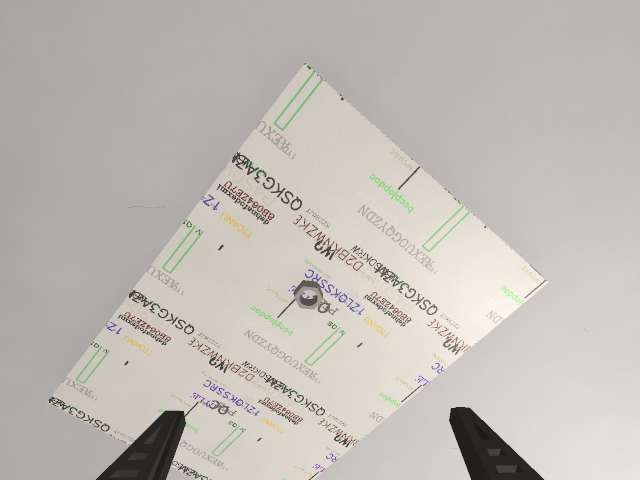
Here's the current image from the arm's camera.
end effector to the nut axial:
1 inch.
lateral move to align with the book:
Left: 1 inch.
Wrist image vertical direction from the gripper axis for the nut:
Up.
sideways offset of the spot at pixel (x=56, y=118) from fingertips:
Left: 4 inches.
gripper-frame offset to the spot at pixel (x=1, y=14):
Left: 4 inches, up: 5 inches, forward: 2 inches.
